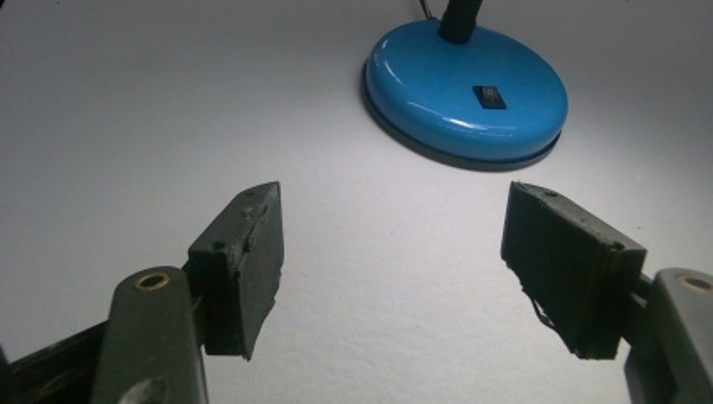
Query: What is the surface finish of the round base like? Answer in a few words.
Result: Smooth, glossy blue
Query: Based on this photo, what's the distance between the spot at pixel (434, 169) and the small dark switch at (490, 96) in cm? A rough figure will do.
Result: Straight line: 6cm.
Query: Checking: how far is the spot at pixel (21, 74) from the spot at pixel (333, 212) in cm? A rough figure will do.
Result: It comes to 21cm.
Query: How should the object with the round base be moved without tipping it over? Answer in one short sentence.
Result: Hold it by its upright stem and keep the base level as you move it.
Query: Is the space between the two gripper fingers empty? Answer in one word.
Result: Yes
